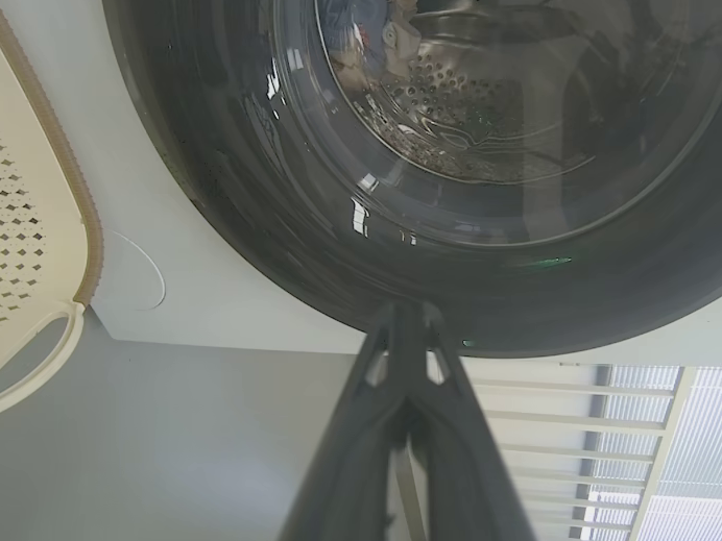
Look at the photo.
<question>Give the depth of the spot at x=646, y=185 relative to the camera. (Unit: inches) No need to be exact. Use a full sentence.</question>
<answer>From the viewpoint of this photo, the spot at x=646, y=185 is 13 inches away.</answer>
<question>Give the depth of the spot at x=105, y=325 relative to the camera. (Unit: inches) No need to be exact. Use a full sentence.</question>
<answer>From the viewpoint of this photo, the spot at x=105, y=325 is 23 inches away.</answer>
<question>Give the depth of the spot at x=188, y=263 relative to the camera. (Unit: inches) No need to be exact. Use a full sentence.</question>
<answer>From the viewpoint of this photo, the spot at x=188, y=263 is 19 inches away.</answer>
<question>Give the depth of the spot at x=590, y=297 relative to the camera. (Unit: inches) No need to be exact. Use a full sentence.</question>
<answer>From the viewpoint of this photo, the spot at x=590, y=297 is 14 inches away.</answer>
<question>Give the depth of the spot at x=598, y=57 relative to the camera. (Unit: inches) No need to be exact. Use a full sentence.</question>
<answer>From the viewpoint of this photo, the spot at x=598, y=57 is 12 inches away.</answer>
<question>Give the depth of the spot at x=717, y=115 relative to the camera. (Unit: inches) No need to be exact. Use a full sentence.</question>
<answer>From the viewpoint of this photo, the spot at x=717, y=115 is 11 inches away.</answer>
